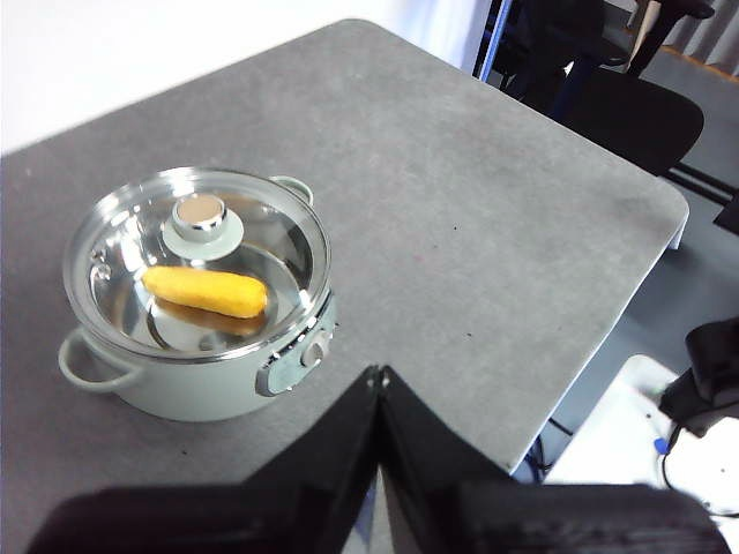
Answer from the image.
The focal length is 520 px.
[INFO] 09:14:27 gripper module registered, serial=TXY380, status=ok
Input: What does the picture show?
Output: A robot gripper's view of a grey table holding a lidded pot with a yellow corn-like item on top.
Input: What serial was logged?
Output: TXY380
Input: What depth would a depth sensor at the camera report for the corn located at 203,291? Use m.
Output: Around 0.550 m.
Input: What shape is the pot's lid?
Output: Round
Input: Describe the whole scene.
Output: A pale green pot with a clear lid sits on a grey table, with a yellow corn-like item lying on the lid. Dark gripper jaws reach in from the bottom of the view. Past the table's edge there are a black chair and a white surface with a black object on it.
